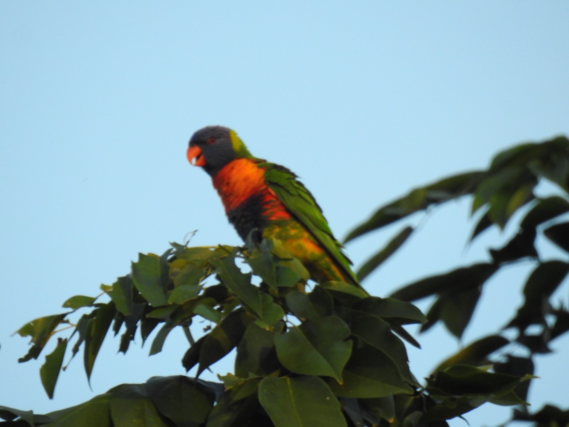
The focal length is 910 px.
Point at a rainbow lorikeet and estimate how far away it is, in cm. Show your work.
Position in the image: (269, 202)
Opposite edges: (196, 133), (356, 284)
Apparent span = √((356 - 196)² + (284 - 133)²) = 220 px
True span ≈ 20.0 cm
Distance from the camera = focal length · true span / apparent span = 910 · 20.0 / 220 = 82.7 cm
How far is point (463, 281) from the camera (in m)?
0.548
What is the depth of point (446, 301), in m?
0.556
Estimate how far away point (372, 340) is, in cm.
50.5
